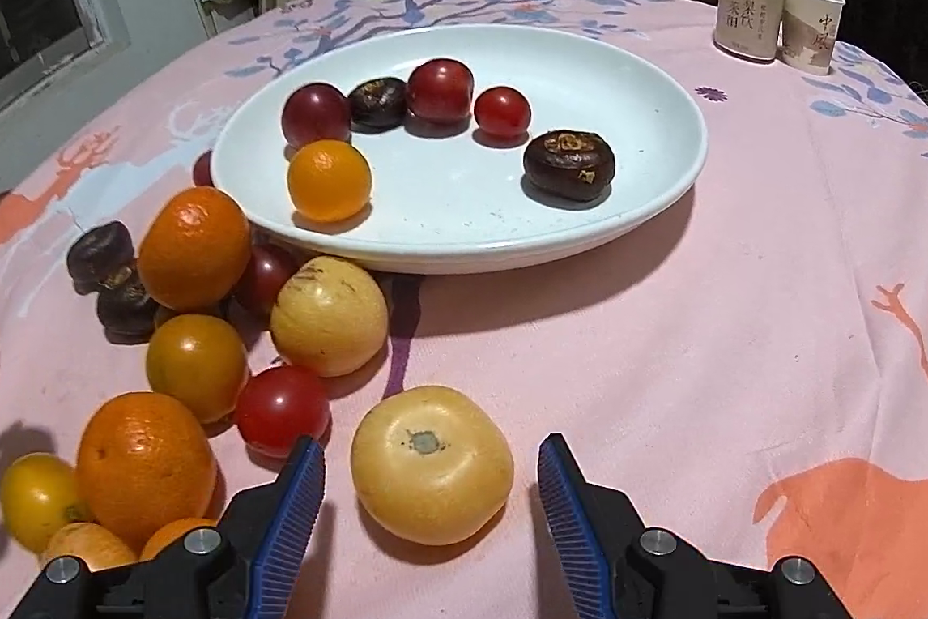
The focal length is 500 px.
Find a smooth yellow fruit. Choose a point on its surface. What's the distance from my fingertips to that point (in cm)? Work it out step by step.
Where the fingertips would meet: pixel (438, 457), depth: about 12.9 cm
Smooth yellow fruit: pixel (432, 467), depth: about 11.6 cm
Forward = object depth - fingertip depth = 11.6 - 12.9 = -1.3 cm
Right of the fingertips: about -0.2 cm
Down from the fingertips: about -0.1 cm
Straight-line distance = sqrt(forward^2 + right^2 + down^2) = sqrt((-1.3)^2 + (-0.2)^2 + (-0.1)^2) = 1.3 cm
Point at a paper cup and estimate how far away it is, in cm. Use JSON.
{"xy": [810, 25], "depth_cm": 30.2}
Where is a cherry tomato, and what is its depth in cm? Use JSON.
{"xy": [283, 405], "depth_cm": 14.4}
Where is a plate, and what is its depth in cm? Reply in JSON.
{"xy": [454, 204], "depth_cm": 22.2}
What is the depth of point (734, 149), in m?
0.248
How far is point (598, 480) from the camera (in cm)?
13.6
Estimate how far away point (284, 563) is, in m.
0.083
